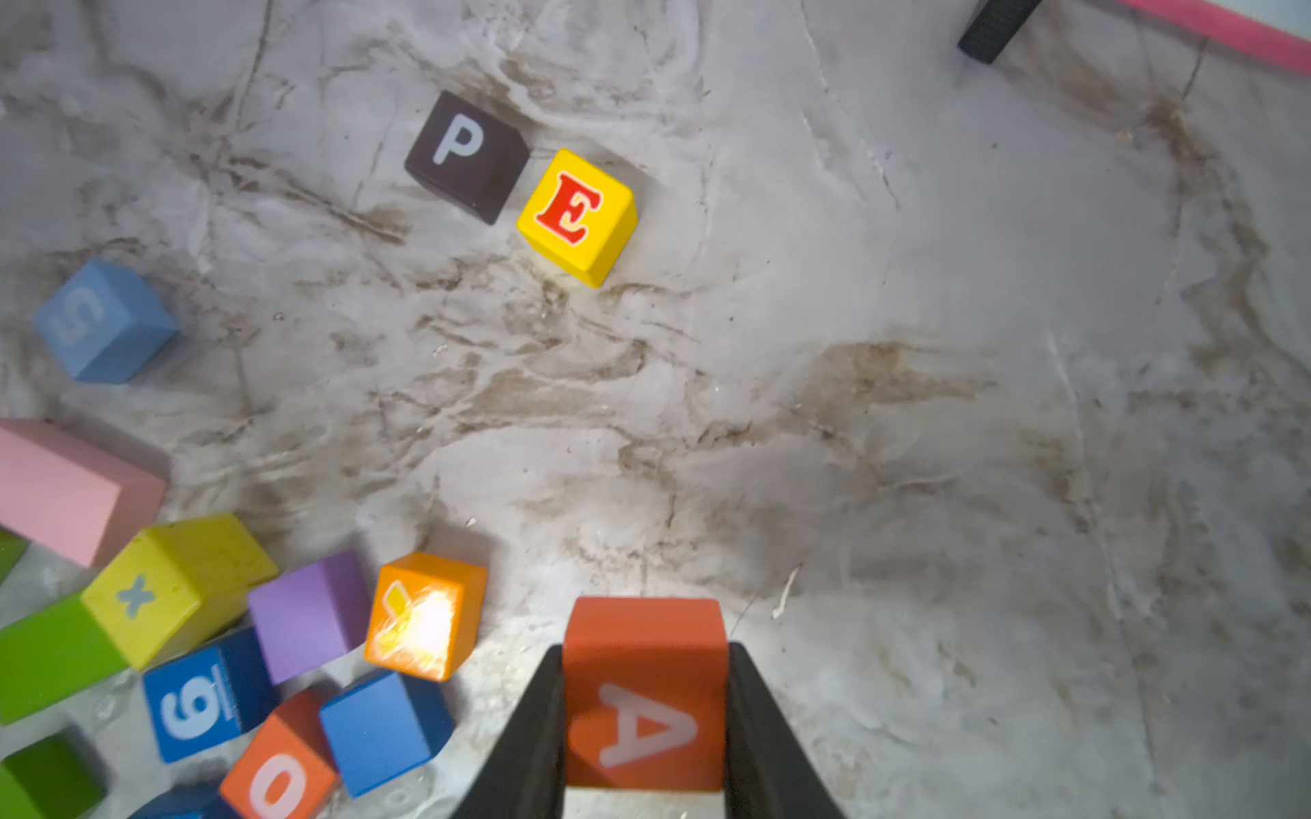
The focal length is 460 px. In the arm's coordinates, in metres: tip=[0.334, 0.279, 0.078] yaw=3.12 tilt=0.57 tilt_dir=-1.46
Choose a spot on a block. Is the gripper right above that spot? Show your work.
Block: pixel (644, 658)
Where the gripper would land: (649, 669)
Gap right in the picture ~ 0.001 m
Gap up in the picture ~ 0.009 m
Picture right, in the arm's axes = (cos(yaw), sin(yaw)) = (cos(3.12), sin(3.12)) = (-1.000, 0.022)
Picture up, in the arm's axes = (-sin(yaw), cos(yaw)) = (-0.022, -1.000)
Move = gap right * picture right + gap up * picture up = 0.001 * (-1.000, 0.022) + 0.009 * (-0.022, -1.000) = (-0.001, -0.009) m
Target = tip + move = (0.334, 0.279) + (-0.001, -0.009) = (0.333, 0.270) m
Distance to move = sqrt((-0.001)**2 + (-0.009)**2) = 0.009 m
Lined up (within 0.02 m)? 0.009 < 0.02, so yes
